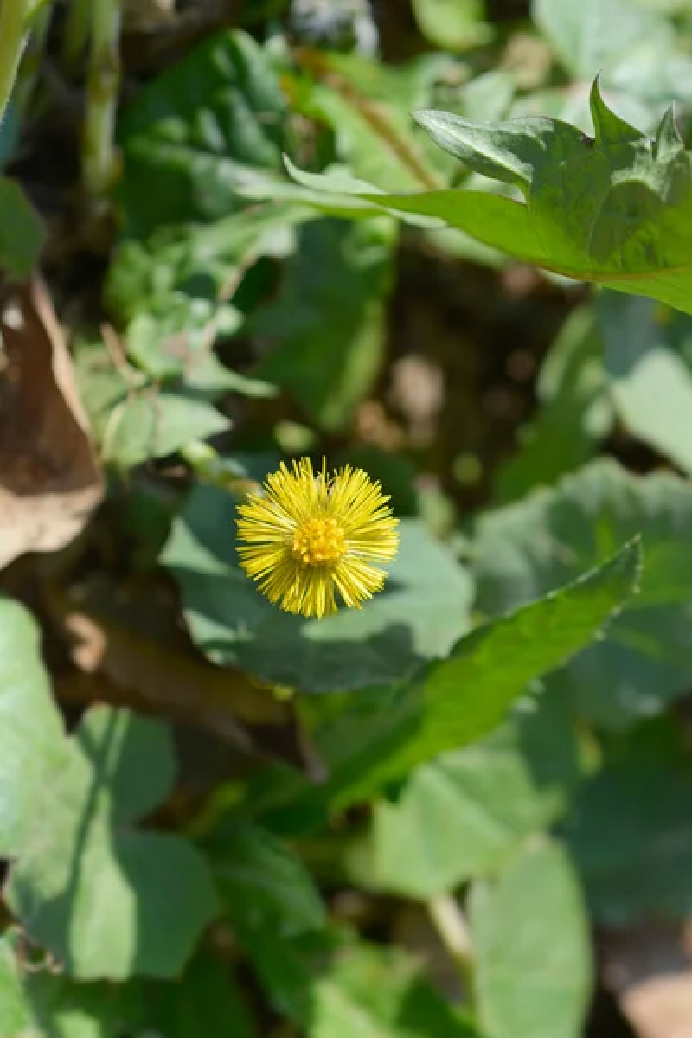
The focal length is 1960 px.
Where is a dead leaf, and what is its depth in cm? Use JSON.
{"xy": [165, 670], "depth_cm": 32.7}
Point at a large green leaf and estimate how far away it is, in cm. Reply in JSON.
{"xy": [445, 698], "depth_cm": 30.0}
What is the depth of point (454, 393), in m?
0.42
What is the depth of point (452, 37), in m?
0.37
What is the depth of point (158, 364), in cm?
30.9
